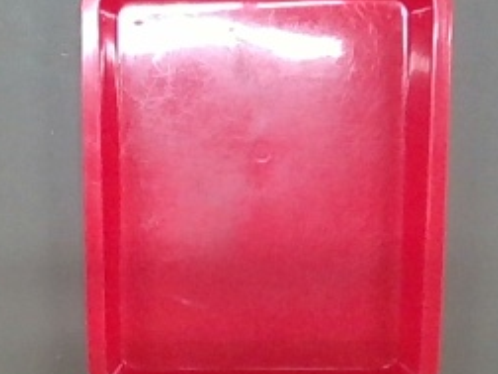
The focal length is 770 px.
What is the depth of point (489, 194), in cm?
58.3
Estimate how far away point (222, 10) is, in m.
0.570
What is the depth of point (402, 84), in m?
0.572
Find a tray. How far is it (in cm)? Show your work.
Pixel: (267, 185)
Endpoints: (83, 185), (447, 185)
Size in pixels = 447 - 83 = 364 px
Real size ≈ 26.7 cm
Depth = focal length × real size / size in pixels = 770 × 26.7 / 364 = 56.5 cm
